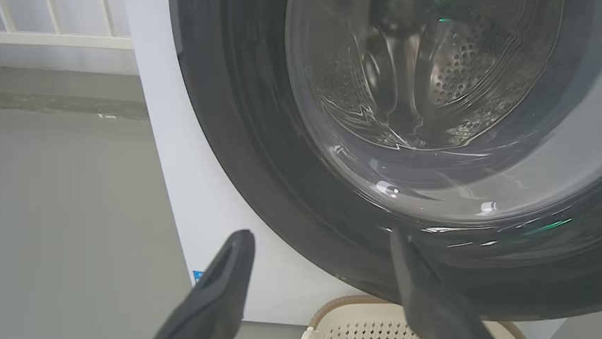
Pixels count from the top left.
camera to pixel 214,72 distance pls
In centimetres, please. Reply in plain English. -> The z-distance from the camera to pixel 214,72 is 31.0cm.
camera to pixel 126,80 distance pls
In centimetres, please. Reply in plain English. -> The z-distance from the camera to pixel 126,80 is 129.1cm.
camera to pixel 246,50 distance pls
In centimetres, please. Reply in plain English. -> The z-distance from the camera to pixel 246,50 is 30.9cm.
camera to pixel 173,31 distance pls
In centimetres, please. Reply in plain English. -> The z-distance from the camera to pixel 173,31 is 30.3cm.
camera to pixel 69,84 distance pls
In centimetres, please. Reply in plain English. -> The z-distance from the camera to pixel 69,84 is 124.5cm.
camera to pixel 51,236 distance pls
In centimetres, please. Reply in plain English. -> The z-distance from the camera to pixel 51,236 is 72.8cm.
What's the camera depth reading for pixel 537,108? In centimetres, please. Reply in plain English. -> The distance from the camera to pixel 537,108 is 35.3cm.
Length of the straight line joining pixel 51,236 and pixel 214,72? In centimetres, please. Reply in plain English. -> The Euclidean distance from pixel 51,236 to pixel 214,72 measures 63.5cm.
